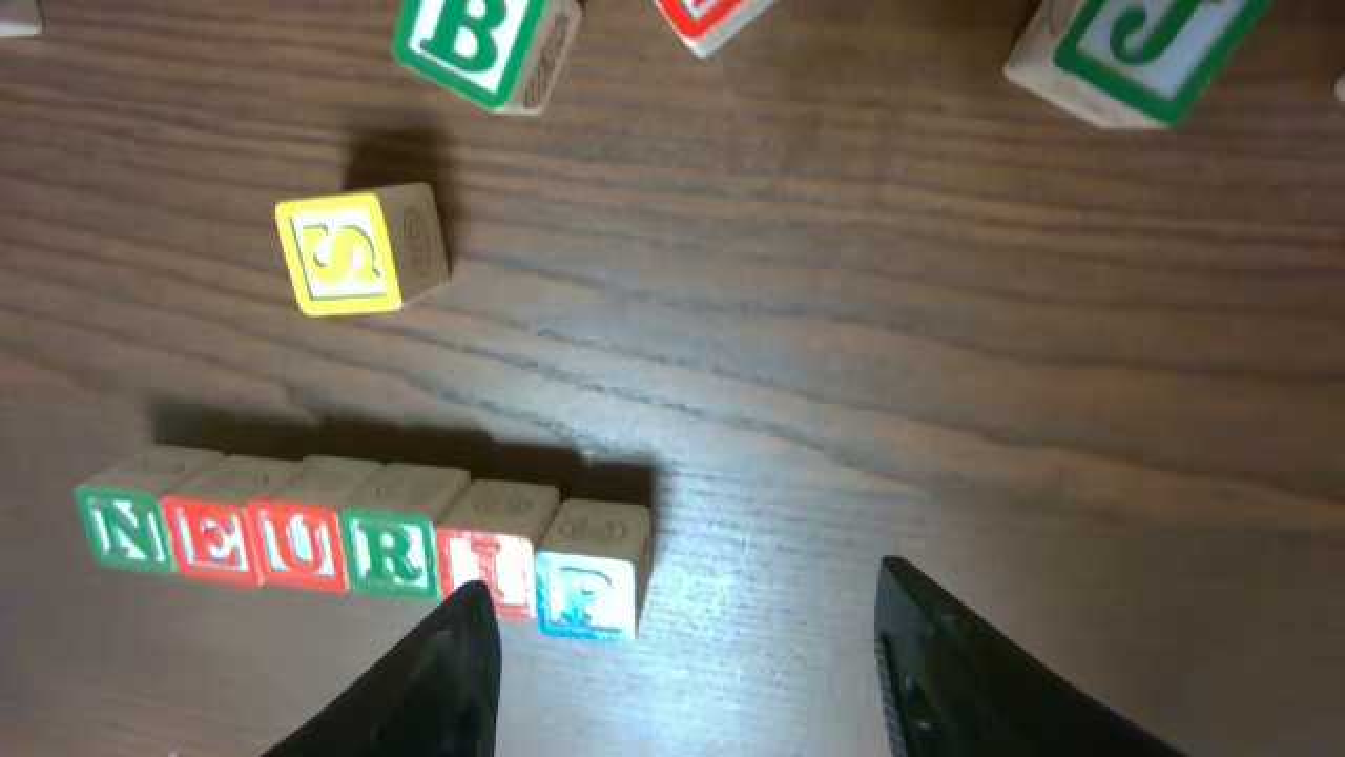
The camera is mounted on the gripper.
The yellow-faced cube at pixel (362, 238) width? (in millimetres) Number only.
40
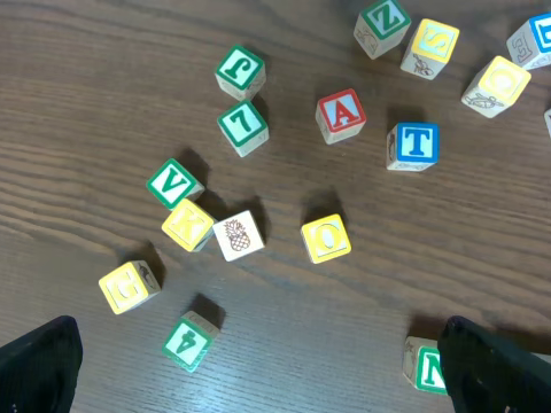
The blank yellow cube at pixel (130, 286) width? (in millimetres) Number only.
38
